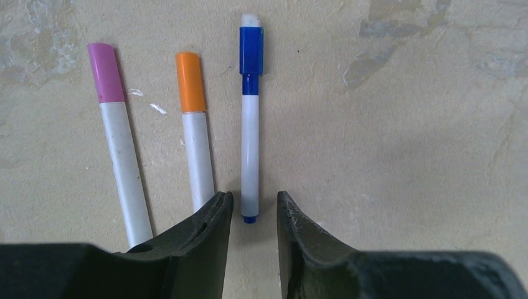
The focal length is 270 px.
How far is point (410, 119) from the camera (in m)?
0.152
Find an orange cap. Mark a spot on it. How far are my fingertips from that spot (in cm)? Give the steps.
Where the fingertips would meet: at (254, 195), depth ~ 14.8 cm
Orange cap: at (187, 59), depth ~ 13.8 cm
Ahead = object depth - fingertip depth = 13.8 - 14.8 = -1.0 cm
Right of the fingertips ~ -3.4 cm
Down from the fingertips ~ -7.2 cm
Total distance = sqrt(ahead**2 + right**2 + down**2) = sqrt((-1.0)**2 + (-3.4)**2 + (-7.2)**2) = 8.0 cm
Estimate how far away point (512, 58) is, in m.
0.148
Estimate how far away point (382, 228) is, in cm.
16.1
